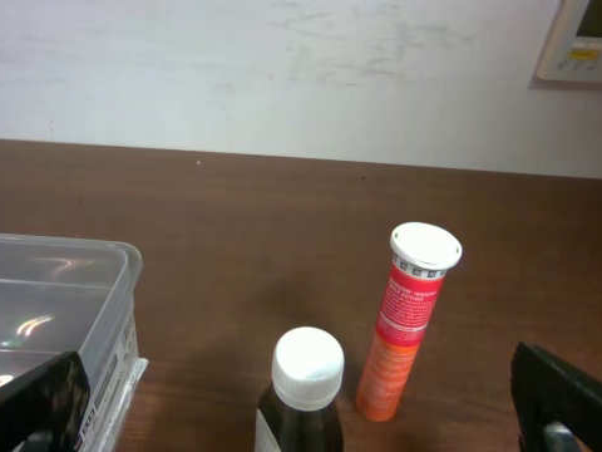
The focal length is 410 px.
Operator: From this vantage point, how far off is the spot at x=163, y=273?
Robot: I'd estimate 37.3 cm.
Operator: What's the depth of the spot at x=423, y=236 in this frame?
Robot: 20.6 cm, roughly.
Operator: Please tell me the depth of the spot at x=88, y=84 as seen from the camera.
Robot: About 56.3 cm from the camera.
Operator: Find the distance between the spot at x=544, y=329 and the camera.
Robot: 35.6 cm.
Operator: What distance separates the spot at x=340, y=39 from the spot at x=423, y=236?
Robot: They're about 42.7 cm apart.
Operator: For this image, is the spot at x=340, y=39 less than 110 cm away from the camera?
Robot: Yes.
